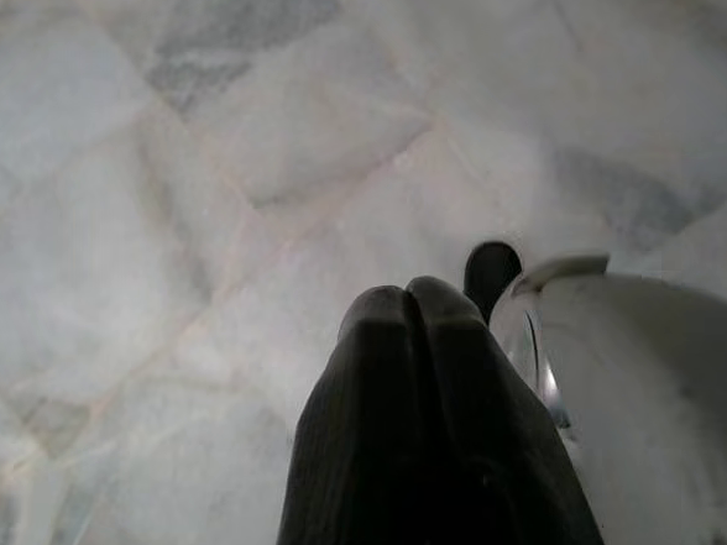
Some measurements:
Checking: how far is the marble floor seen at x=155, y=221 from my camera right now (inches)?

26.1 in

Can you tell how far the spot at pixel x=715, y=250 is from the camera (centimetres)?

59.9 cm

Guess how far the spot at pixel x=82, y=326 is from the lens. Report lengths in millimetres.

686 mm

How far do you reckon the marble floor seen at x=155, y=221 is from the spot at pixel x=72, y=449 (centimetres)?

34.5 cm

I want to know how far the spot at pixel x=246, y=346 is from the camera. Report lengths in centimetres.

66.5 cm

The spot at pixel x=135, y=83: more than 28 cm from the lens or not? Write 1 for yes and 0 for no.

1

